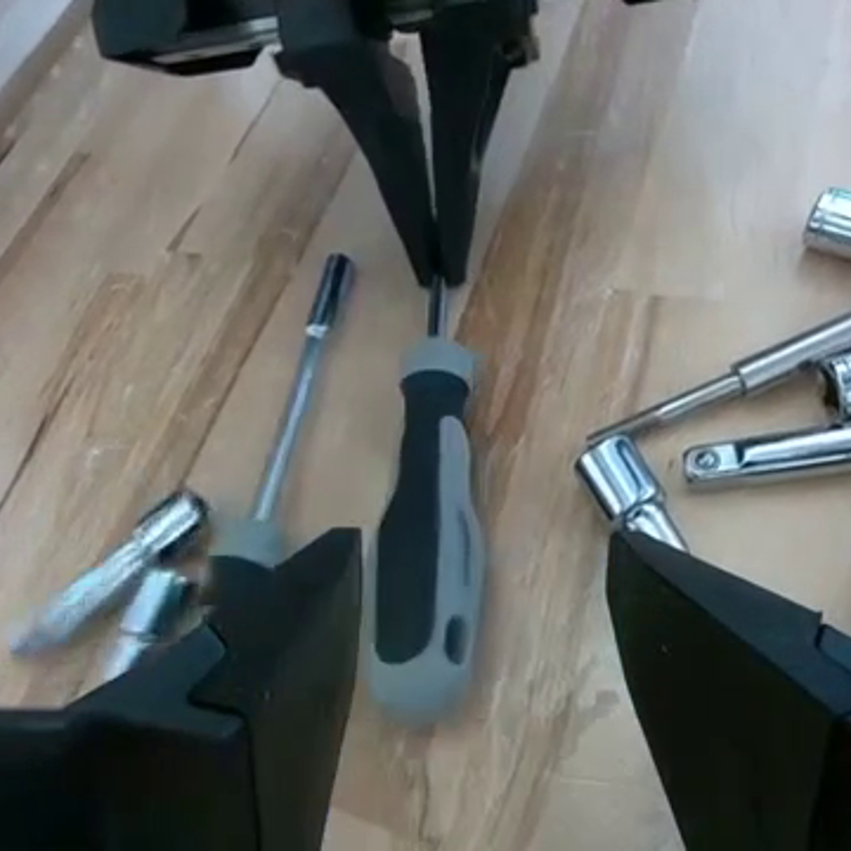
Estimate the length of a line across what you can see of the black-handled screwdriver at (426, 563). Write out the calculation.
Physical size ≈ 10.5 cm
Edges: (407, 721), (454, 343)
Size in pixels = √((454 - 407)² + (721 - 343)²) = 381 px
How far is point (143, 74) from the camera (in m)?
0.37
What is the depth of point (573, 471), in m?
0.21
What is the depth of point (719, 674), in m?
0.07
